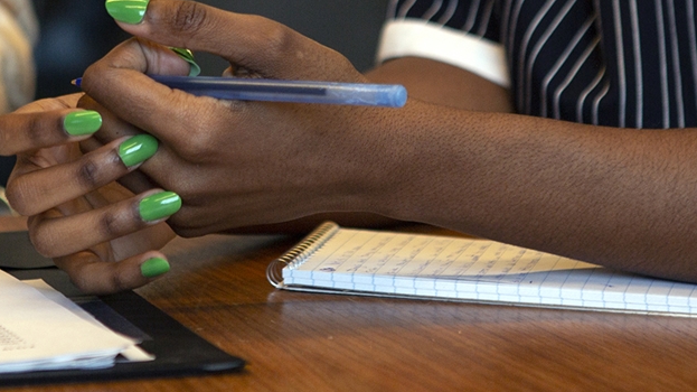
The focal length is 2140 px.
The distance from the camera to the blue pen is 76.7cm.
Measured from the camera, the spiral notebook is 85.1cm away.
